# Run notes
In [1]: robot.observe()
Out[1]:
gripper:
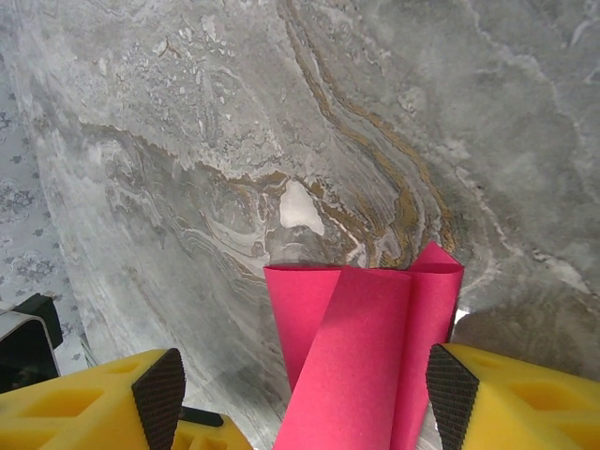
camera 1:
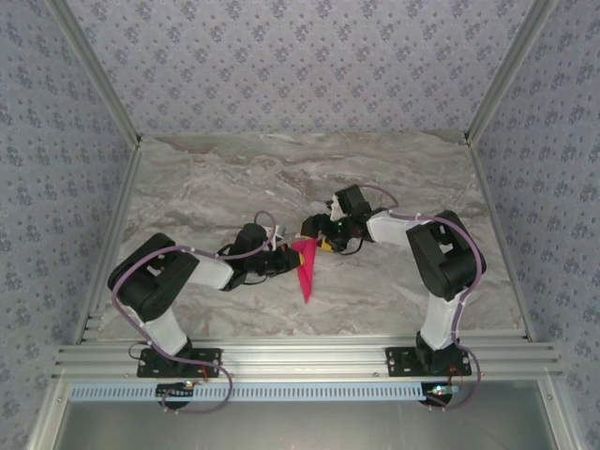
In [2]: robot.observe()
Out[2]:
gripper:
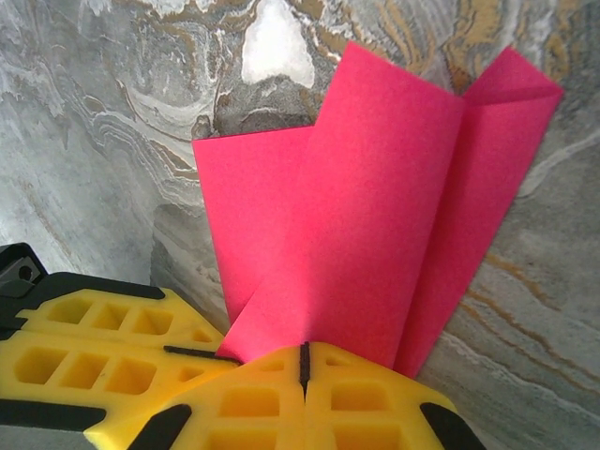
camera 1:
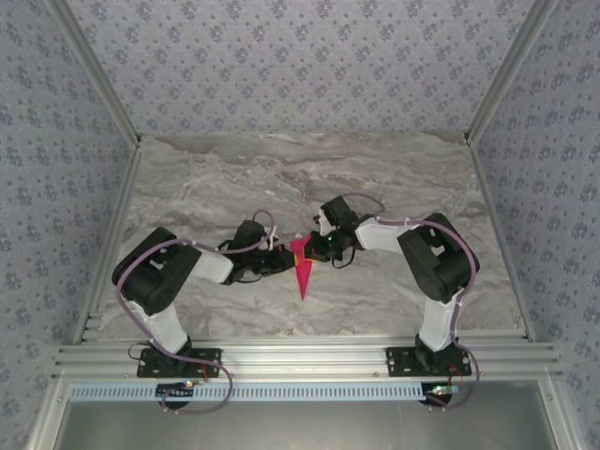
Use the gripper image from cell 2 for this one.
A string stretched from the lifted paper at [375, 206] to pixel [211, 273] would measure 6.9 centimeters.
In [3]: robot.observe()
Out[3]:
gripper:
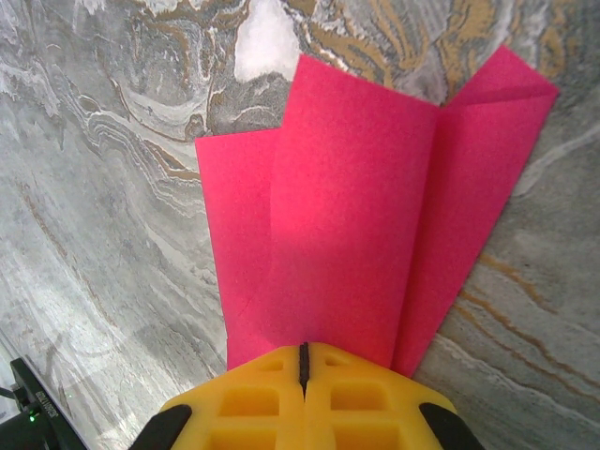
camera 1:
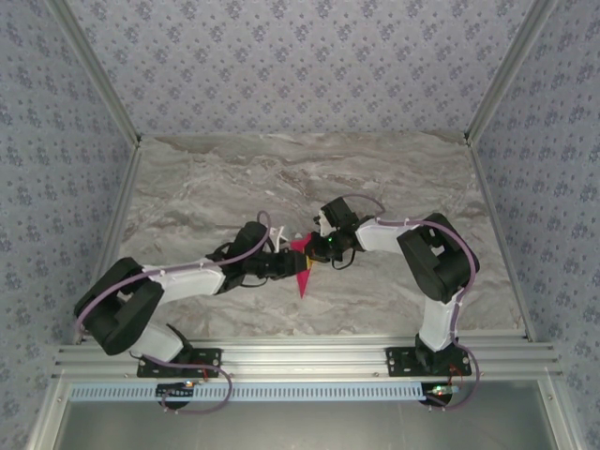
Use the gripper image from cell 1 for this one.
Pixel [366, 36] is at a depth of 9.0 centimeters.
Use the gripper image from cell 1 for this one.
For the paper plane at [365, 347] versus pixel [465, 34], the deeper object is the paper plane at [365, 347].
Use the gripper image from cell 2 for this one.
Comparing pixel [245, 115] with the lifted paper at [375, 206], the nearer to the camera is the lifted paper at [375, 206].
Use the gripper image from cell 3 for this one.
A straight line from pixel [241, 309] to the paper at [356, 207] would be 5.4 centimeters long.
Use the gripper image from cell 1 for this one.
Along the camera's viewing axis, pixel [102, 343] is 48.2 centimeters out.
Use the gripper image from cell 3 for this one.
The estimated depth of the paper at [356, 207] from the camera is 7.0 centimeters.
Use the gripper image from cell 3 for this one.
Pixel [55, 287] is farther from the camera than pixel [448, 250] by 17.6 centimeters.
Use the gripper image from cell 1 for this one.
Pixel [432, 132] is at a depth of 8.4 centimeters.
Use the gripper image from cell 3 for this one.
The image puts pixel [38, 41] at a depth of 15.0 centimeters.
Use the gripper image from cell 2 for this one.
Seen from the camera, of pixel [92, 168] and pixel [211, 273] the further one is pixel [92, 168].
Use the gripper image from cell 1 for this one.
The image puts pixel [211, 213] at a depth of 17.0 centimeters.
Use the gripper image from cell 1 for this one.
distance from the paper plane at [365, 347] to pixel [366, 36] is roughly 8.2 centimeters
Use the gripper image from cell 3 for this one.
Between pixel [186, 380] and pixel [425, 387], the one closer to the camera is pixel [425, 387].
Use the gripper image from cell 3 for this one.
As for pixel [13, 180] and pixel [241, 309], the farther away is pixel [13, 180].
